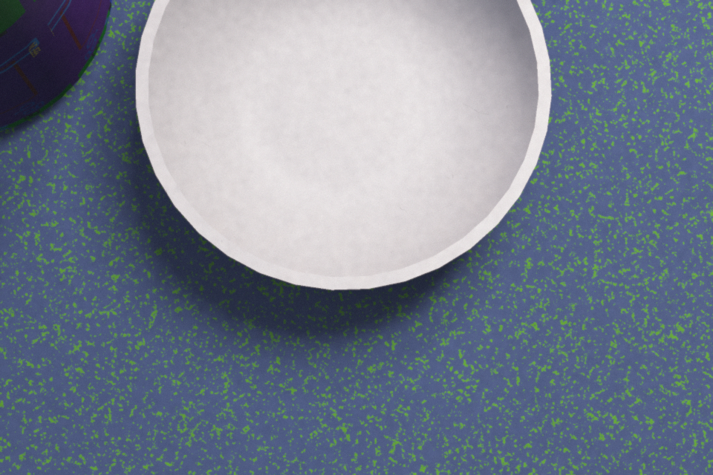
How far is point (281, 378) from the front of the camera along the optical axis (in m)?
0.400

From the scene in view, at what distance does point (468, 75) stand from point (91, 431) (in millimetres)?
130

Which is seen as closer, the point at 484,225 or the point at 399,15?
the point at 484,225

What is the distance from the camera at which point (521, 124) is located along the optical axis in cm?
38.9

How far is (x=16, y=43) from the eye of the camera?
352 millimetres

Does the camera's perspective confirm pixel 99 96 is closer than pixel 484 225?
No

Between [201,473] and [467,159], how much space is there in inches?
4.03

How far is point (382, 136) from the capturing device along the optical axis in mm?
406

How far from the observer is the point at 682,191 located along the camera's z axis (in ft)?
1.345

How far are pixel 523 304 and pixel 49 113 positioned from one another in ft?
0.428

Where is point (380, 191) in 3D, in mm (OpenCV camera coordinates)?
(6, -12, 404)

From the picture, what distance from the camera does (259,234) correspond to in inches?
15.32

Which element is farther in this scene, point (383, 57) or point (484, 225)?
point (383, 57)

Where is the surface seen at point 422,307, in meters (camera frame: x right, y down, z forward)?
(0.017, 0.018, 0.404)

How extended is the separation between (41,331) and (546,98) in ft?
0.453

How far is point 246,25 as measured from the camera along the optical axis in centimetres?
40.7

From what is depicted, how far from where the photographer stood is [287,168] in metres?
0.405
